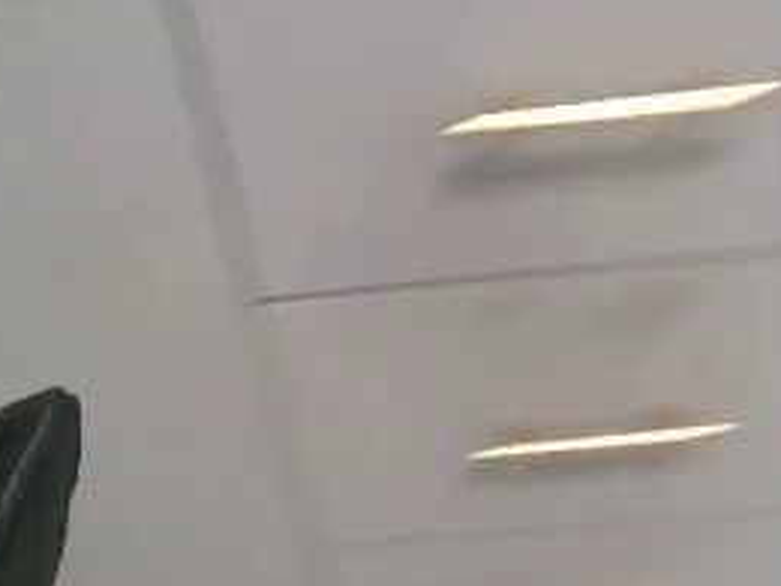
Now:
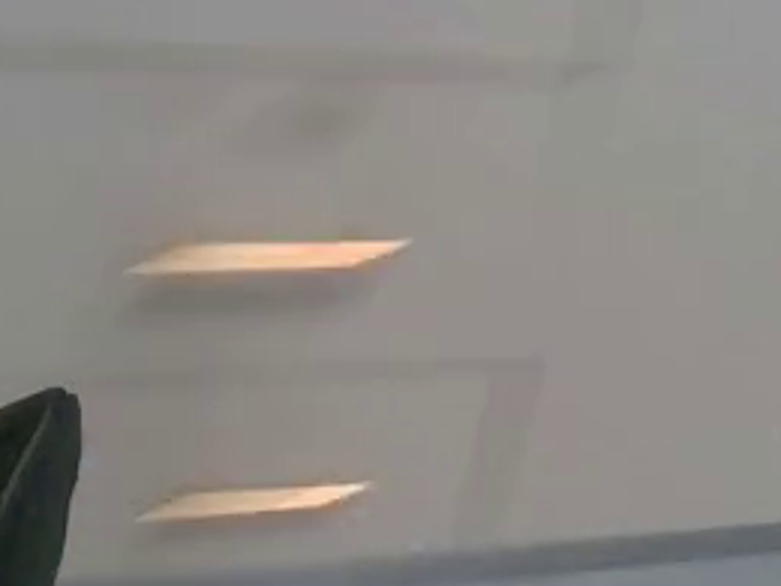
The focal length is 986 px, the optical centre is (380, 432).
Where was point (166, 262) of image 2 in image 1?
[498, 449]
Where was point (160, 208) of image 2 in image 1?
[507, 400]
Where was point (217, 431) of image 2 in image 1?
[556, 576]
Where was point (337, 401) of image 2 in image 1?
[679, 549]
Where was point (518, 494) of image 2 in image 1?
out of view
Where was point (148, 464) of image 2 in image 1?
out of view
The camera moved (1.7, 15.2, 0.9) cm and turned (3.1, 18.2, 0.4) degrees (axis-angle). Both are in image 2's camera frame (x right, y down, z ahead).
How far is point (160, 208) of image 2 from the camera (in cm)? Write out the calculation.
Match in image 1: (507, 400)
Lens distortion: small
Without the rotation = (507, 400) rotated by (-3.1, -18.2, -0.4) degrees = (191, 454)
Disparity in y = 454 - 208 = 246 px
Pixels from centre = 454 - 432 = 22 px
Depth = (focal length · move down - pixels from centre · move ahead) / disparity = (986 · 15.2 - 22 · 0.9) / 246 = (14987.2 - 19.8) / 246 = 14967.4 / 246 = 60.8 cm
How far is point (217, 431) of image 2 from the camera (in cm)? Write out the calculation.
Match in image 1: (556, 576)
Lens distortion: small
Without the rotation = (556, 576) rotated by (-3.1, -18.2, -0.4) degrees = (241, 630)
Disparity in y = 630 - 431 = 199 px
Pixels from centre = 630 - 432 = 198 px
Depth = (focal length · move down - pixels from centre · move ahead) / disparity = (986 · 15.2 - 198 · 0.9) / 199 = (14987.2 - 178.2) / 199 = 14809 / 199 = 74.4 cm
